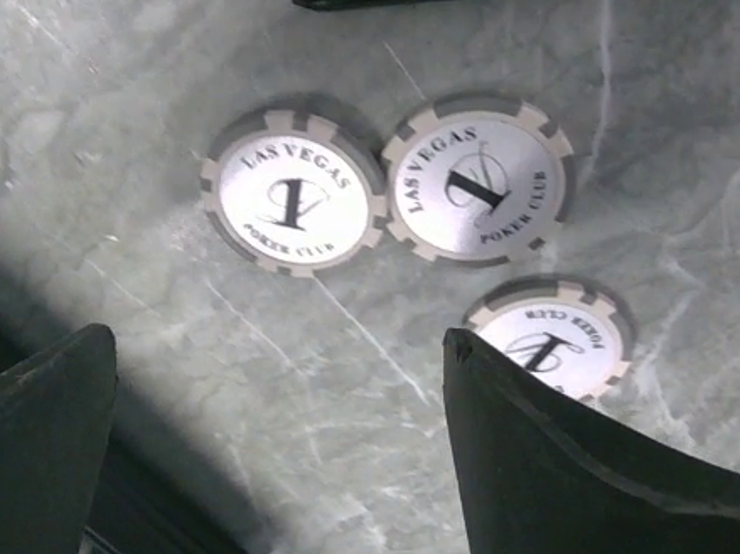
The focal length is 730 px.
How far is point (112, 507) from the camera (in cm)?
19.3
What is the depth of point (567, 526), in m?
0.076
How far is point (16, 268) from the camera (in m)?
0.182
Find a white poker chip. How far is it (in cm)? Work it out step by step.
Location: (477, 154)
Endpoints: (390, 180), (572, 180)
Size in the image = 572 - 390 = 182 px
Physical size ≈ 3.6 cm
Depth = focal length · physical size / size in the image = 730 · 3.6 / 182 = 14.4 cm
